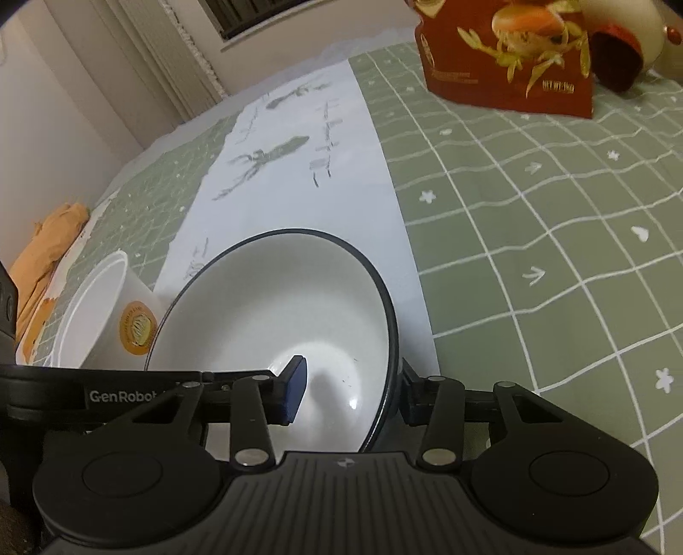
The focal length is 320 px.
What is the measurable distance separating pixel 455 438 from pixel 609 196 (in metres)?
0.236

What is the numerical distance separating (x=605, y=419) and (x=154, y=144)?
1.621m

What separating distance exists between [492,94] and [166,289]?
0.439 m

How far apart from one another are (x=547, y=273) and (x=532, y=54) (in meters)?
0.262

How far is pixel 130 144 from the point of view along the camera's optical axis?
138.0 cm

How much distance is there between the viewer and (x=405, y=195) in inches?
10.08

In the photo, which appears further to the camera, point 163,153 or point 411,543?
point 163,153

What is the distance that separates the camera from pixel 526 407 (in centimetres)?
7.2

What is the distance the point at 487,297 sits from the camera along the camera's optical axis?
0.175 meters

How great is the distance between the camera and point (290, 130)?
459mm

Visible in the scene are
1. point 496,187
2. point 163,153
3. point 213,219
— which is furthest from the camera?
point 163,153

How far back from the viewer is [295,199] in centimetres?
31.8

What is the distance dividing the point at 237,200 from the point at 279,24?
175.7 centimetres

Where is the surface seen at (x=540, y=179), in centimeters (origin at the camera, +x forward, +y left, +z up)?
(21.1, -15.6, 8.8)

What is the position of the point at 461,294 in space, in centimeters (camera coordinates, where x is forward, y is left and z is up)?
(18.4, -7.0, -0.4)

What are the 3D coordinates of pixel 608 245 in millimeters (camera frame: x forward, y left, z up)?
(155, -173, 28)

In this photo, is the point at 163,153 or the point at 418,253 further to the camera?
the point at 163,153

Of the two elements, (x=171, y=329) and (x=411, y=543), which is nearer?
(x=411, y=543)

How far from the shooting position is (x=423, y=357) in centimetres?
17.1

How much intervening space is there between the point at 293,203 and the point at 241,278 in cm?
17.3

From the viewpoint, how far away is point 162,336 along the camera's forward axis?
144mm

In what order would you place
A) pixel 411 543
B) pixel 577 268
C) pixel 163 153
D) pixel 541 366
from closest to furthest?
pixel 411 543, pixel 541 366, pixel 577 268, pixel 163 153

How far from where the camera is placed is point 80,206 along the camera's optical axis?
892mm
